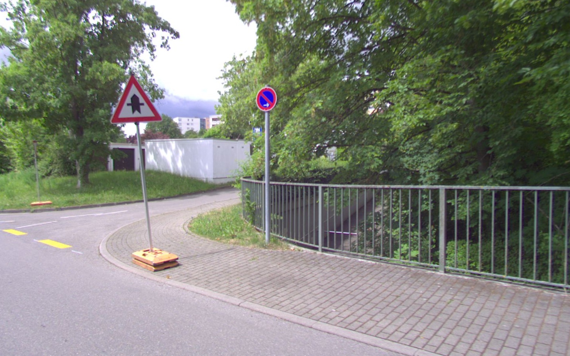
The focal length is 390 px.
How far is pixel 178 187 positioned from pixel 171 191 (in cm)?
136

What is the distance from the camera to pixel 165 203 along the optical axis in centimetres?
1766

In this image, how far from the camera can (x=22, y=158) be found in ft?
92.7

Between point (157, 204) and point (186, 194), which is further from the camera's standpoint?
point (186, 194)

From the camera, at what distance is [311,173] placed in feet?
60.6

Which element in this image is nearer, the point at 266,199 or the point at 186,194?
the point at 266,199

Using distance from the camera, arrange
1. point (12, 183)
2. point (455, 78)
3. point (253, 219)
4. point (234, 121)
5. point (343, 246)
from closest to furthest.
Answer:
1. point (455, 78)
2. point (253, 219)
3. point (343, 246)
4. point (12, 183)
5. point (234, 121)

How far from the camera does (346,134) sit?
34.9 feet

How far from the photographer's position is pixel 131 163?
35.5 metres

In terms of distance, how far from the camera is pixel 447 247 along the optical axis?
9.13 metres

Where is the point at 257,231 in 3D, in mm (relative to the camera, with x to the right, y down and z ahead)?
(-568, 1076, 8129)

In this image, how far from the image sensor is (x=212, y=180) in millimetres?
25115

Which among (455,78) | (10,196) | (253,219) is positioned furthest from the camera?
(10,196)

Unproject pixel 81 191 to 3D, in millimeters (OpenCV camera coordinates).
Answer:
(-10711, 682, 20254)

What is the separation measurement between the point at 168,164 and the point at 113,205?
30.1 feet

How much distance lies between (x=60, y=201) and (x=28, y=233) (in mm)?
8930

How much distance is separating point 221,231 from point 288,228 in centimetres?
178

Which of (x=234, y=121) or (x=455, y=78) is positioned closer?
(x=455, y=78)

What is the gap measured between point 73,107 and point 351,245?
16330mm

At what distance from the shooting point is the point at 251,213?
922cm

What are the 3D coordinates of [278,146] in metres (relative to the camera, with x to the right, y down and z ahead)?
(-0.18, -0.86, 11.05)

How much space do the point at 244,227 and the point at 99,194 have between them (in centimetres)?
1381

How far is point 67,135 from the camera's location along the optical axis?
25.4 meters
